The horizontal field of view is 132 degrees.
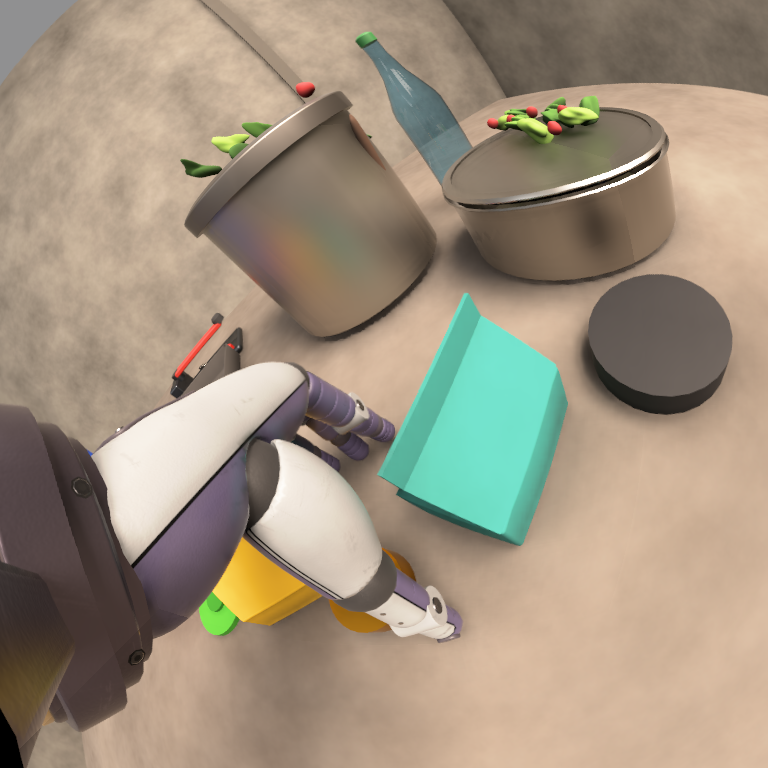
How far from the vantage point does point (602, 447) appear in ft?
0.463

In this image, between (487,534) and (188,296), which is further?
(188,296)

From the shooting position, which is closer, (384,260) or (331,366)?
(384,260)

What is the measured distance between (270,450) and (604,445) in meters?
0.154

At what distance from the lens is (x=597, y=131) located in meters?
0.159

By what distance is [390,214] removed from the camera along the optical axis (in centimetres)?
27.9

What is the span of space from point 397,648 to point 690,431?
187mm

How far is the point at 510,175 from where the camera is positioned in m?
0.191

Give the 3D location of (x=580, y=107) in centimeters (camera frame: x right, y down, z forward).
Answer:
(14.5, -20.4, 15.4)

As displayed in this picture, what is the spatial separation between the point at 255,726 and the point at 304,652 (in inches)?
3.49

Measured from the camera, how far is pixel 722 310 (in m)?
0.110

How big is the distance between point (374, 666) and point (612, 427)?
0.181m

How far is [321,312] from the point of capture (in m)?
0.321

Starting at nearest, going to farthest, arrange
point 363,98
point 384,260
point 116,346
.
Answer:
1. point 384,260
2. point 363,98
3. point 116,346

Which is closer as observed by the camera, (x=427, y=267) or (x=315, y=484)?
(x=315, y=484)

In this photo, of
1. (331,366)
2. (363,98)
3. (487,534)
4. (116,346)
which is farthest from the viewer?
(116,346)

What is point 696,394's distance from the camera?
10.8 centimetres

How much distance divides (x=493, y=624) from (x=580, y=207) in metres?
0.234

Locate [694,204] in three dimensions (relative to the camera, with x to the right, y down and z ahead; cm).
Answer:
(26.5, -15.3, 16.5)

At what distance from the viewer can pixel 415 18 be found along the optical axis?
2.651 ft

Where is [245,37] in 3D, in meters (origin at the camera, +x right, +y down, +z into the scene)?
(-0.512, -1.282, 0.666)

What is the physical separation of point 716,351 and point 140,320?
1.543m

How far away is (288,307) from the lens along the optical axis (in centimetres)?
33.4
